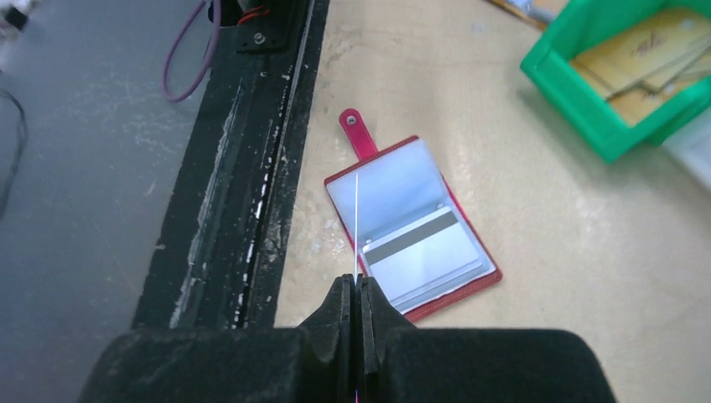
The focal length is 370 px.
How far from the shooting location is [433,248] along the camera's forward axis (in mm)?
308

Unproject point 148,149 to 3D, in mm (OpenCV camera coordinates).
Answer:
(-257, -69, 436)

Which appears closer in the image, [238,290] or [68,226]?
[238,290]

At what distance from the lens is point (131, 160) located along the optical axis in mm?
435

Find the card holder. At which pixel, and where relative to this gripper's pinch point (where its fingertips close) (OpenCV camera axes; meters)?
(381, 180), offset (0.019, -0.049, 0.177)

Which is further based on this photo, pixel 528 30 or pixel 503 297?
pixel 528 30

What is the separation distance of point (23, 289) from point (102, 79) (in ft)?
0.956

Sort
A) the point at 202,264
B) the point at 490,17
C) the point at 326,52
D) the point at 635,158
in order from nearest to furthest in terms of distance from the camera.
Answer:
the point at 635,158, the point at 202,264, the point at 490,17, the point at 326,52

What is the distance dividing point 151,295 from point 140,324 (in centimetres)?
2.8

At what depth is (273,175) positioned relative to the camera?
389 millimetres

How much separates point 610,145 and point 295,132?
0.973 feet

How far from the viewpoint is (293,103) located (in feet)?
1.375

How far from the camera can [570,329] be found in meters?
0.273

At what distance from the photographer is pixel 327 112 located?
1.322 ft

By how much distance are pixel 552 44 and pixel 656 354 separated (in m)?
0.256

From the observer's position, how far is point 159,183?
0.411 metres

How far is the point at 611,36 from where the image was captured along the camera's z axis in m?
0.336

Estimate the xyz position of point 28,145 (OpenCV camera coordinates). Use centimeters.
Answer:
(-45.5, -8.3, 48.9)

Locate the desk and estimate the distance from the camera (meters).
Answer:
(544, 293), 0.286 meters
